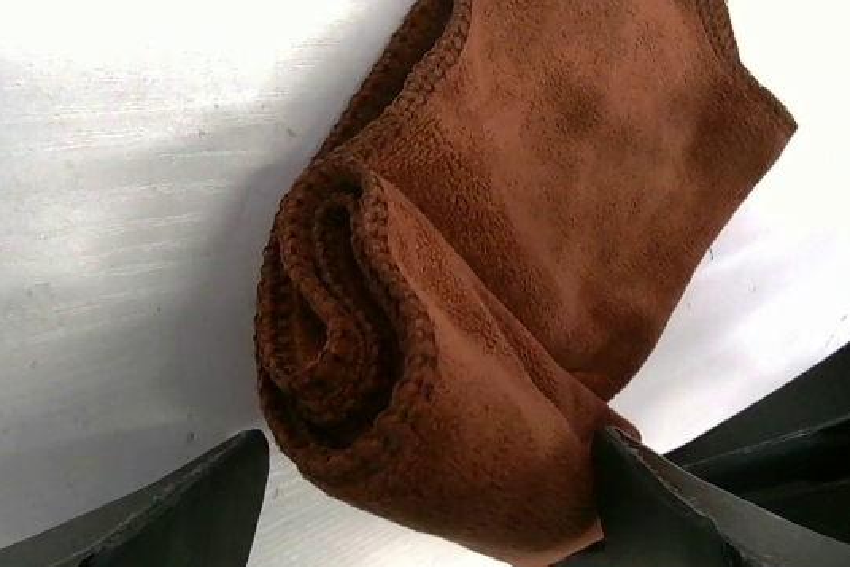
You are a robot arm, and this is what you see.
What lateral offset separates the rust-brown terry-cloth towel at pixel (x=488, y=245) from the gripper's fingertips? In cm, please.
right by 1.5cm
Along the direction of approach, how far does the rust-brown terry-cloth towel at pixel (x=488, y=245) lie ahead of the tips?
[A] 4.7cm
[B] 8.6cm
A
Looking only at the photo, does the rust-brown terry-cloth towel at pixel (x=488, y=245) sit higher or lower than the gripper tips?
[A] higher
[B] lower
A
